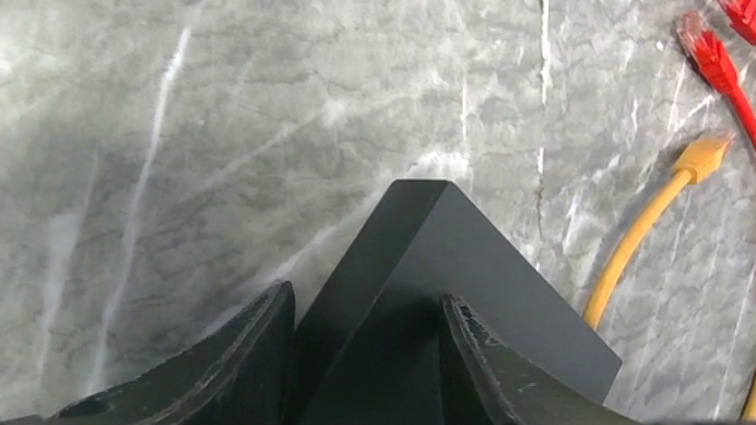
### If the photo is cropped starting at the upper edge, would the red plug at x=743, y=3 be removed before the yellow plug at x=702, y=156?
yes

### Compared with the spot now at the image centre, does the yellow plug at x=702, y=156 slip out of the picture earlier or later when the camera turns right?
later

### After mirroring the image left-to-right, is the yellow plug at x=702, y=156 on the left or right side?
left

